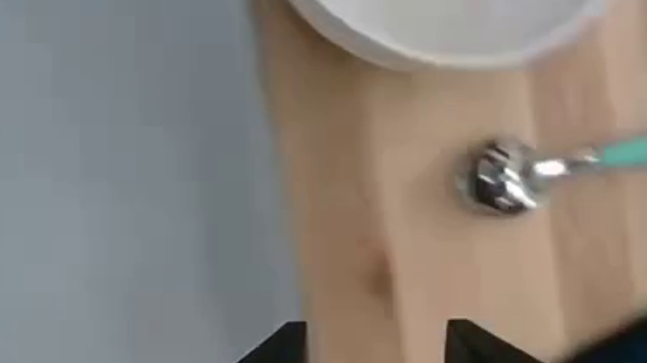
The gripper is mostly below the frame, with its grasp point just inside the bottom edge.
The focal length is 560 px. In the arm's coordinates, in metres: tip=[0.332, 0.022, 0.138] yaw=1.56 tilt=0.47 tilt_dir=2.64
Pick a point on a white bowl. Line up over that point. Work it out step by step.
White bowl: pixel (454, 0)
Spot straight below the gripper: (282, 311)
Offset right in the picture: about 0.082 m
Offset up in the picture: about 0.148 m
Picture right, in the arm's axes = (cos(yaw), sin(yaw)) = (cos(1.56), sin(1.56)) = (0.011, 1.000)
Picture up, in the arm's axes = (-sin(yaw), cos(yaw)) = (-1.000, 0.011)
Move = offset right * picture right + offset up * picture up = 0.082 * (0.011, 1.000) + 0.148 * (-1.000, 0.011) = (-0.147, 0.084) m
New position = tip + move = (0.332, 0.022) + (-0.147, 0.084) = (0.185, 0.106) m
Distance to move = sqrt((-0.147)^2 + 0.084^2) = 0.169 m
Lined up before the move (within 0.02 m)? 0.169 >= 0.02, so no
